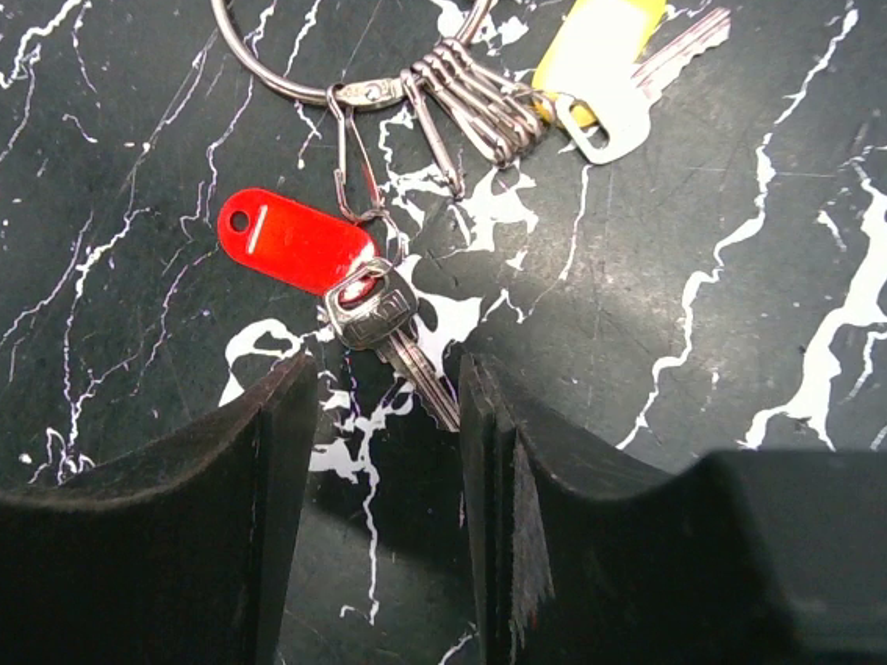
1. Rotate this picture by 180°. Which side is the red key at (308, 249) on relative to the tiny yellow plastic-headed key at (617, 11), left or right?
Right
2. If this photo were flipped left to right, would the red key at (308, 249) appear to the left or right of the tiny yellow plastic-headed key at (617, 11)?
Right
3. In OpenGL-style texture coordinates with v = 0 at the bottom of the image, which has the smaller v, the red key at (308, 249) or the tiny yellow plastic-headed key at (617, 11)?
The red key
